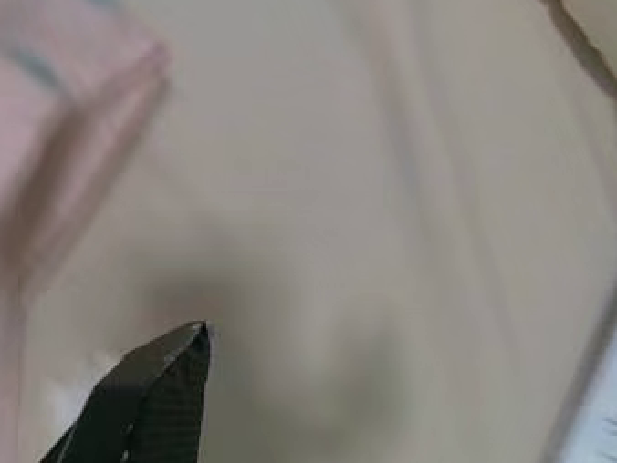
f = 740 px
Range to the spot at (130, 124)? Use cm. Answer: 34.9
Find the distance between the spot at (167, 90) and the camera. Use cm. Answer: 39.1
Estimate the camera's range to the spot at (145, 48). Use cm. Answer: 32.6
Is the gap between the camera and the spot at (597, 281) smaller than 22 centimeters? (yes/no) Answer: No
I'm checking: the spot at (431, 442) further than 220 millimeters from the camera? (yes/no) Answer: Yes
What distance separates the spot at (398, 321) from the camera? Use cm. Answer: 36.7
